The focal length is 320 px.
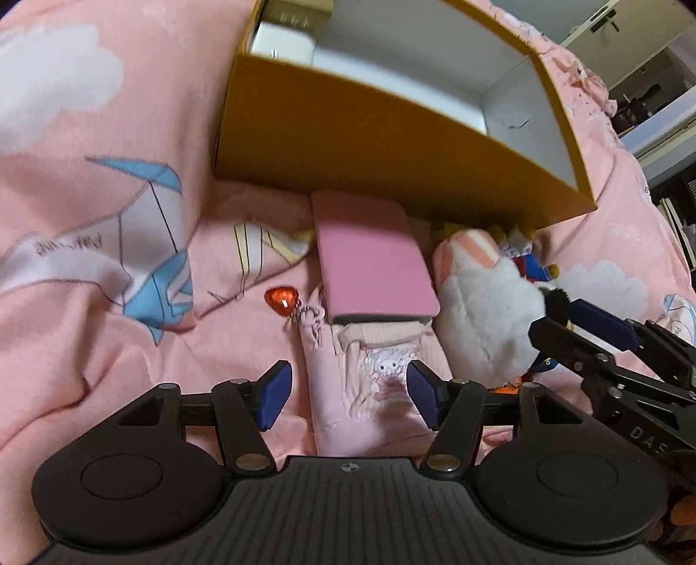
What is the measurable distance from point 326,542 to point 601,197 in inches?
15.84

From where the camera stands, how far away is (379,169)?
19.5cm

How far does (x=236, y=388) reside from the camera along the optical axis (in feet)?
0.310

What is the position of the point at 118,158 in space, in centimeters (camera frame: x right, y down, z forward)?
(-9.5, -5.5, 10.1)

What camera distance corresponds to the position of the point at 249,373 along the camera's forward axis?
0.174m

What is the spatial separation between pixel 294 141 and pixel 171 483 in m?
0.168

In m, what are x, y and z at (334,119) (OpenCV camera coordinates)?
(-0.008, -0.087, 0.148)

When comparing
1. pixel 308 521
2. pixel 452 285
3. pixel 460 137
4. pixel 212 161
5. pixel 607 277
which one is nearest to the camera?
pixel 308 521

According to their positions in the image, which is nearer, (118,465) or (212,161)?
(118,465)

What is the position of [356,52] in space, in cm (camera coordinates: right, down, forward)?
(0.7, -25.4, 27.8)

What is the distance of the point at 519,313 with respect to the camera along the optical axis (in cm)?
18.0

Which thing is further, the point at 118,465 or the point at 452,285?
the point at 452,285

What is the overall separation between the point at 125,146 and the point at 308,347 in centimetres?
13.4

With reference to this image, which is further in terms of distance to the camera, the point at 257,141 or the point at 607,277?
the point at 607,277

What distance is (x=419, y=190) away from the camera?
0.220 meters

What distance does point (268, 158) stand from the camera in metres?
0.181

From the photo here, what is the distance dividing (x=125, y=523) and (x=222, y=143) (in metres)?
0.181

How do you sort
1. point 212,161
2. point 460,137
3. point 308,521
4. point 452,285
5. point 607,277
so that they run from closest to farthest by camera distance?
1. point 308,521
2. point 460,137
3. point 212,161
4. point 452,285
5. point 607,277

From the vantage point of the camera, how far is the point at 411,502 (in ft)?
0.160

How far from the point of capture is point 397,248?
0.217 m

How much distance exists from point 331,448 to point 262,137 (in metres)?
0.165

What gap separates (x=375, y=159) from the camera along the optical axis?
0.183m

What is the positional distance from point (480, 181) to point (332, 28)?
9.45 inches
